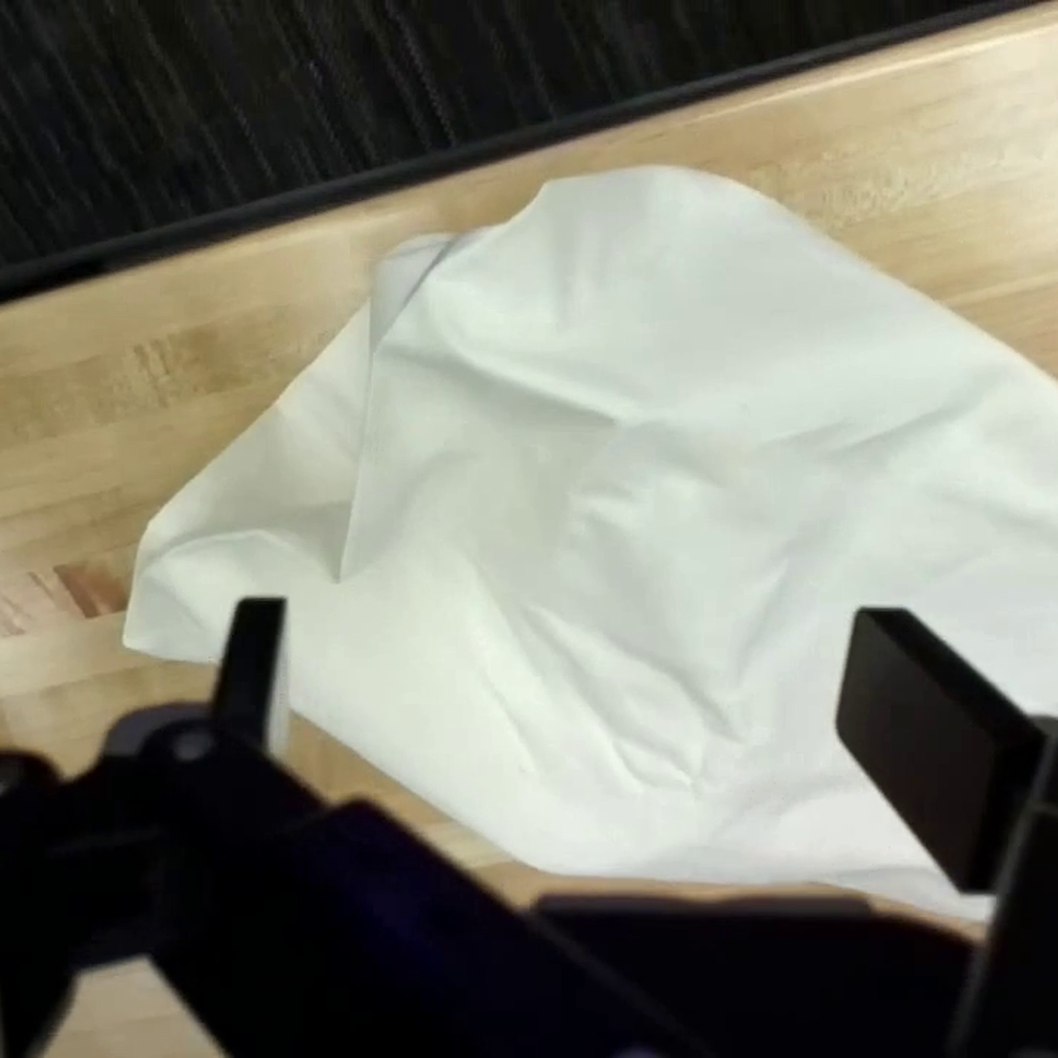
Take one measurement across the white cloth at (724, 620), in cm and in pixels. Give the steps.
True size ≈ 21.4 cm
Opposite edges: (585, 877), (906, 288)
Size in pixels = √((906 − 585)² + (877 − 288)²) = 671 px
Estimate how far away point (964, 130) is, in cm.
36.6
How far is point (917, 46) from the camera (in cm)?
36.2
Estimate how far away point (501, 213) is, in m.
0.39
